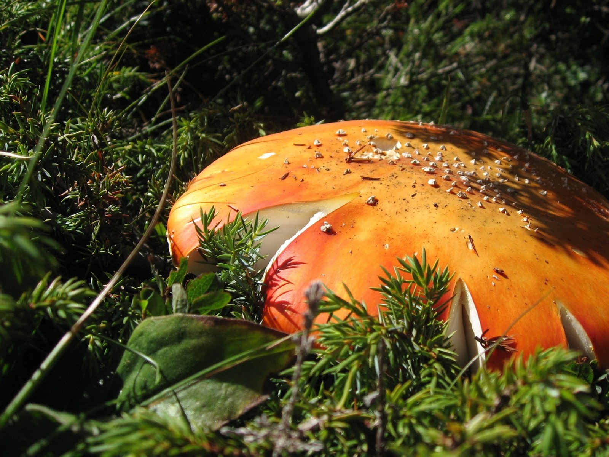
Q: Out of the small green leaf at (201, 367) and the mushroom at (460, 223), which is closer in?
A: the small green leaf
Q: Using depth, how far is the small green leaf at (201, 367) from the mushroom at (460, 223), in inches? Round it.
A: 4in
